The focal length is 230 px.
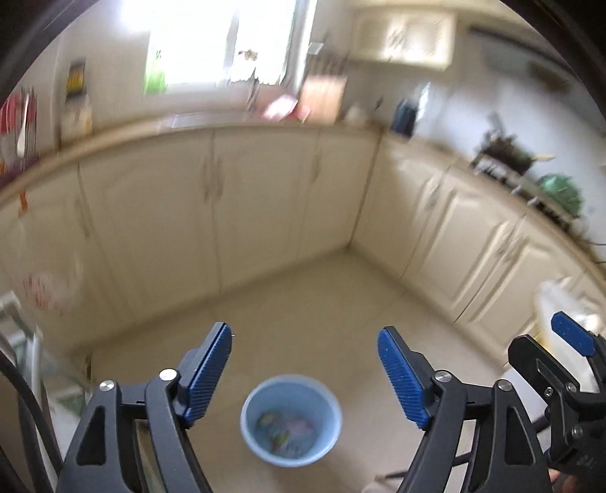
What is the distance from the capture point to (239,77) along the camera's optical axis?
35.29 inches

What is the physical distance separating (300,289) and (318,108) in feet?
3.112

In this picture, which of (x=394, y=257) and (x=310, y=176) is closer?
(x=310, y=176)

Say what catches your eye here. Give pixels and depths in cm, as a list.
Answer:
- worktop clutter (322, 101): 100.3 cm

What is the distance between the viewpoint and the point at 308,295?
3.748ft

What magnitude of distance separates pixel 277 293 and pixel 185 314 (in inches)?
17.65

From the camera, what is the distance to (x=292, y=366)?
84.3 centimetres

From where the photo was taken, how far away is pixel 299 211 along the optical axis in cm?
101.4

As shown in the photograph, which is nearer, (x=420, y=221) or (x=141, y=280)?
(x=141, y=280)

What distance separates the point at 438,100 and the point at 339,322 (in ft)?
5.116

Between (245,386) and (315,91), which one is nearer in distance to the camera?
(245,386)

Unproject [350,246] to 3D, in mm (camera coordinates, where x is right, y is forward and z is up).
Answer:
(302, 1506, 118)

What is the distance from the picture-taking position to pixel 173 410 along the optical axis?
63 millimetres

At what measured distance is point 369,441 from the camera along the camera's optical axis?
62.3 cm

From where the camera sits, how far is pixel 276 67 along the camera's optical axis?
110.9 cm

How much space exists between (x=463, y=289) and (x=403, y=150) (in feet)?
2.455

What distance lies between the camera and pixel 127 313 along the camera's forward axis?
72.7 cm

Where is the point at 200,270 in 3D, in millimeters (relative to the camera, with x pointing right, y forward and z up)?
(-403, 860, -20)
